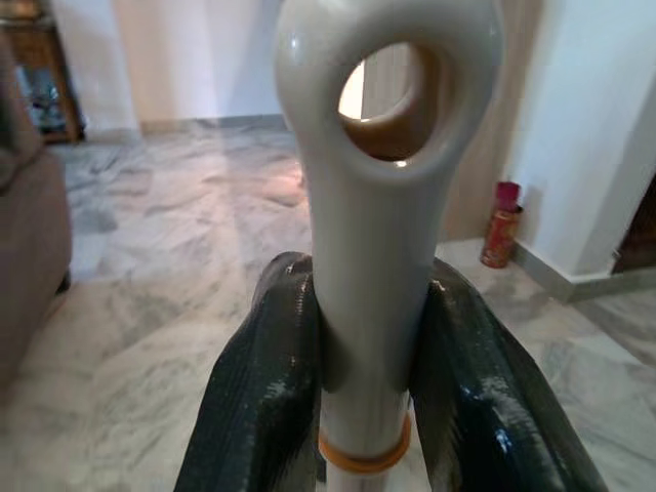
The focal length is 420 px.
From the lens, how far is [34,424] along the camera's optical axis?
3.102ft

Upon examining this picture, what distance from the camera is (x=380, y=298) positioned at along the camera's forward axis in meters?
0.067

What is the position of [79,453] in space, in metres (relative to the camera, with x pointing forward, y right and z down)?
(0.897, -0.543, 0.452)

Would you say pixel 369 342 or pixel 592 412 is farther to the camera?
pixel 592 412

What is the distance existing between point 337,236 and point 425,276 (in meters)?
0.017

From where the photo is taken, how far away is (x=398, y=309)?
6.9cm

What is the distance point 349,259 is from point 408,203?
13 mm

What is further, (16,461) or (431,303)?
(16,461)

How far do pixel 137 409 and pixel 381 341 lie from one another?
1087 millimetres

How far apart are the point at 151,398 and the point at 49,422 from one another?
218mm

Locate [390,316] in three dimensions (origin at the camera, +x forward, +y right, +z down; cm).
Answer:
(7.0, 1.0, 1.2)

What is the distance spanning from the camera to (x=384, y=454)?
0.099m

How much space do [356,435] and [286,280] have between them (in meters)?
0.040

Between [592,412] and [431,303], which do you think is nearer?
[431,303]

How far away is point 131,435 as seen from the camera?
3.055 ft

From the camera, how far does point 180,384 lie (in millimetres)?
1039

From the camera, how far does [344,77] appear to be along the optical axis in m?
0.057

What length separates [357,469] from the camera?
9.6 centimetres

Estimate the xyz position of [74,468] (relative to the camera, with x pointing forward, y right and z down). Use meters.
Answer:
(0.875, -0.540, 0.473)

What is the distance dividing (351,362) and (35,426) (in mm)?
1163

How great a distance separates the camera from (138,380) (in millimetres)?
1046
